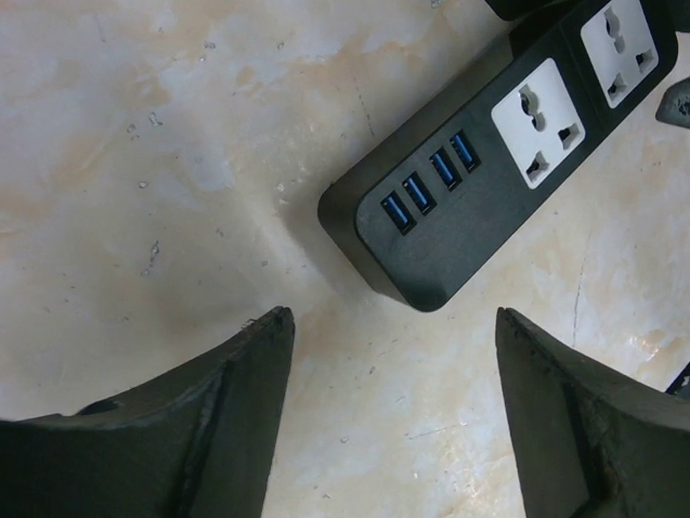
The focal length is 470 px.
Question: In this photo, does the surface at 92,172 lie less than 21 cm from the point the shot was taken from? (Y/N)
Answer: Y

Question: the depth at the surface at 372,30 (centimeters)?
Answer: Somewhere near 16.8 cm.

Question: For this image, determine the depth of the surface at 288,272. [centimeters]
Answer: That's 16.5 cm.

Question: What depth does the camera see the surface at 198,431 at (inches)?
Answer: Maybe 3.1 in.

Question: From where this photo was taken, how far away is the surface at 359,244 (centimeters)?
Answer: Somewhere near 14.2 cm.

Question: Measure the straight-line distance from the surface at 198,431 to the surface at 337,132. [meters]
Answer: Close to 0.116 m.

